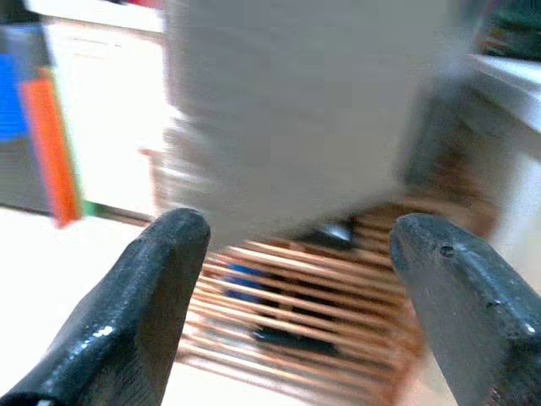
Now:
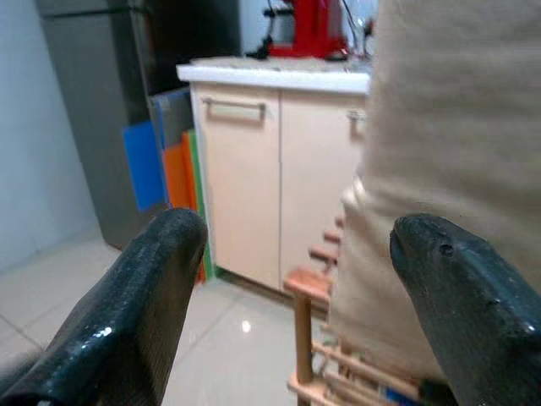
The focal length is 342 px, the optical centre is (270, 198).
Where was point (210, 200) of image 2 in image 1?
[76, 135]
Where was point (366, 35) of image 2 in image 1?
out of view
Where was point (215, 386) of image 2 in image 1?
hidden
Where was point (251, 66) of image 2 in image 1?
[107, 7]
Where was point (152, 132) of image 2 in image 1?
[5, 64]
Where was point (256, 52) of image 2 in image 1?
out of view
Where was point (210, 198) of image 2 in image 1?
[76, 133]
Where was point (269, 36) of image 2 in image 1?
out of view
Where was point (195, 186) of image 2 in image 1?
[60, 121]
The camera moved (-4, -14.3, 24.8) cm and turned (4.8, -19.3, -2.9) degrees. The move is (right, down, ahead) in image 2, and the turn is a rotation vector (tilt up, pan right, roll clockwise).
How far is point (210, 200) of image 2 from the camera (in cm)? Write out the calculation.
Match in image 1: (76, 135)
Lens distortion: small
Without the rotation = (76, 135) rotated by (-4.8, 19.3, 2.9) degrees = (212, 164)
Disparity in y = 164 - 200 = -36 px
Pixels from centre = 164 - 198 = -34 px
Depth = (focal length * move down - pixels from centre * move ahead) / disparity = (342 * (-14.3) - (-34) * 24.8) / (-36) = (-4890.6 - (-843.2)) / (-36) = -4047.4 / (-36) = 112.4 cm
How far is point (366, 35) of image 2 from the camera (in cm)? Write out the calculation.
Match in image 1: out of view, so can't triangulate
Estimated depth ~ 102.7 cm
